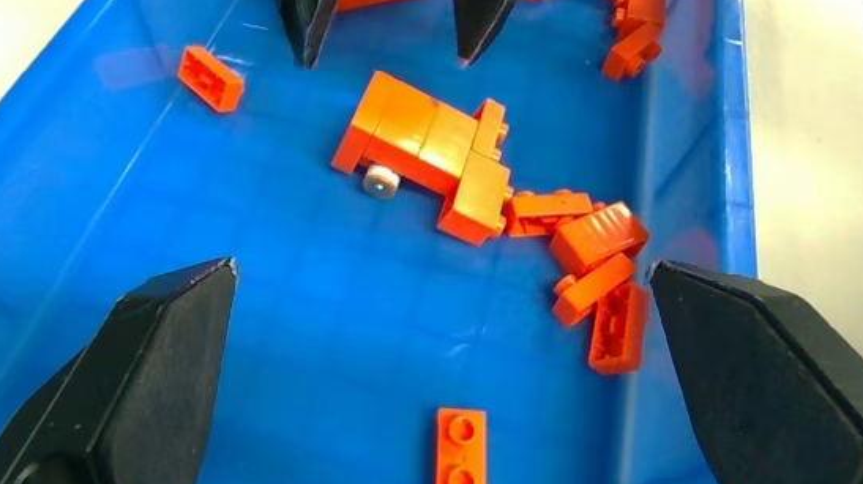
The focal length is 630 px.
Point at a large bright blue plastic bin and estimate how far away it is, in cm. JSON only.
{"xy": [101, 180], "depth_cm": 22.7}
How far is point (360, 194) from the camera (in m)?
0.243
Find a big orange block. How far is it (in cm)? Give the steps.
Location: (459, 428)
Endpoints: (436, 461), (485, 461)
Size in the image = 485 - 436 = 49 px
Physical size ~ 1.5 cm
Depth = focal length * physical size / size in the image = 630 * 1.5 / 49 = 19.3 cm
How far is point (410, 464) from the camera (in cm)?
19.2
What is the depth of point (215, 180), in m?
0.243
